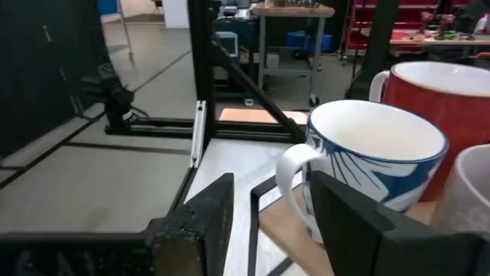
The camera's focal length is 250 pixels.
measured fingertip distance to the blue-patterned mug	2.5 in
